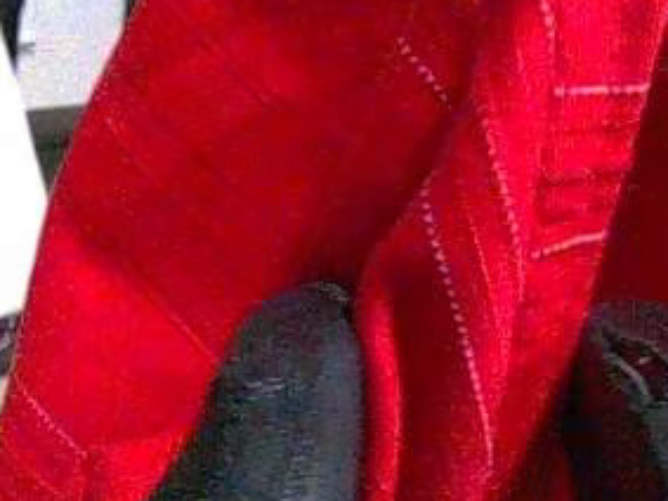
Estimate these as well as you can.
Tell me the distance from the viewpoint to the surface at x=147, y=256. 4.7 inches
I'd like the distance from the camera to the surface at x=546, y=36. 3.0 inches
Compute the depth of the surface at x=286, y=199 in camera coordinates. 4.3 inches
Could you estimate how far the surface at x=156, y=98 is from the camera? 4.5 inches
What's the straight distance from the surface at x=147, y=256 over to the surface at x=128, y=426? 0.9 inches
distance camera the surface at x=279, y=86 4.2 inches
